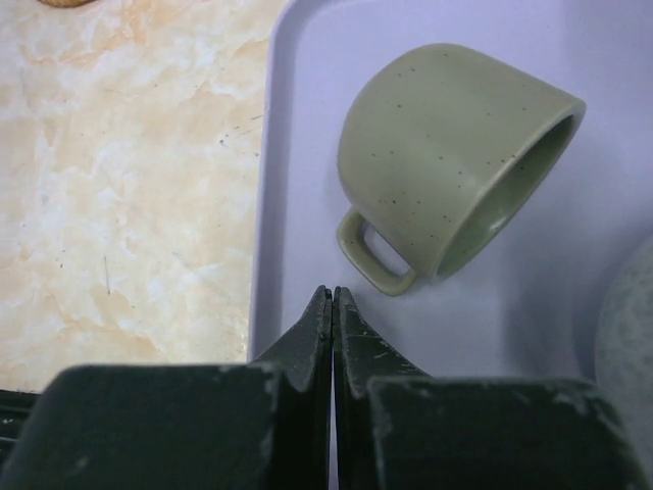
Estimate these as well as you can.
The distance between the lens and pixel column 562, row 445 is 3cm.
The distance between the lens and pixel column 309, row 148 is 18cm.
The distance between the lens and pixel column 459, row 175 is 9cm.
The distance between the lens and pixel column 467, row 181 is 9cm.
